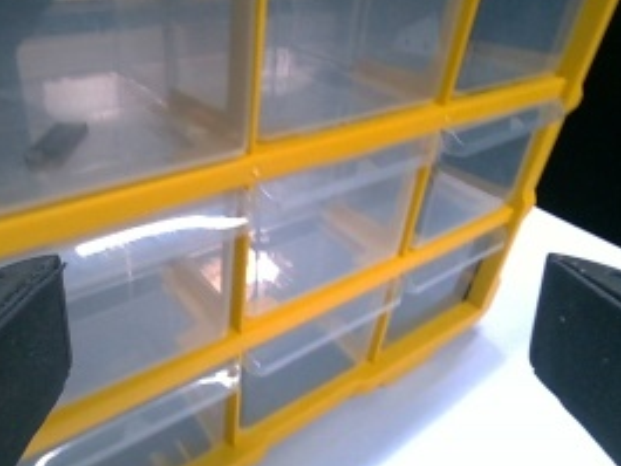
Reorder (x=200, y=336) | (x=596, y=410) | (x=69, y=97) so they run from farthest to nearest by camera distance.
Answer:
(x=200, y=336) → (x=69, y=97) → (x=596, y=410)

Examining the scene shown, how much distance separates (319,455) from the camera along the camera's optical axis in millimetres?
329

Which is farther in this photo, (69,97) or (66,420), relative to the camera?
(66,420)

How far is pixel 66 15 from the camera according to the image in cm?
12.7

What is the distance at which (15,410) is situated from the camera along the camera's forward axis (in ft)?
0.229

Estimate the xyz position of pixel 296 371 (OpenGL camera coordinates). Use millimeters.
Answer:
(-9, -85, -312)

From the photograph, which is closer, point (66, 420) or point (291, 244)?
point (66, 420)

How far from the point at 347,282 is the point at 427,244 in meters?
0.071

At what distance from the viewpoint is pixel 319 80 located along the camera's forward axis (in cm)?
20.6

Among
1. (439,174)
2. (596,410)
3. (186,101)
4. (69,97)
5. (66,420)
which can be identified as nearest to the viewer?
(596,410)

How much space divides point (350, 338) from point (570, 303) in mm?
253

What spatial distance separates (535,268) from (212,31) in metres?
0.473

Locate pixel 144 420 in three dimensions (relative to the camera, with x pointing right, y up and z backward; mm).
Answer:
(-74, -84, -218)

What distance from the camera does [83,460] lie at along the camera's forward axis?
0.203 meters

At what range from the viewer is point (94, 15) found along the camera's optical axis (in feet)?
0.433

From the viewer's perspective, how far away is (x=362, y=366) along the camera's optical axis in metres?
0.365

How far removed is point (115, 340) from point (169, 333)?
0.083 ft

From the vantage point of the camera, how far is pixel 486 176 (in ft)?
1.126

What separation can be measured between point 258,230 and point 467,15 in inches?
5.44

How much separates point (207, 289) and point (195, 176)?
0.198 feet

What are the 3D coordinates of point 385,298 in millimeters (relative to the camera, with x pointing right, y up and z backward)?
(44, -40, -315)

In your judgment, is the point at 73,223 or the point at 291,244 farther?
the point at 291,244

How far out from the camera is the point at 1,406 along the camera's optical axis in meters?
0.066
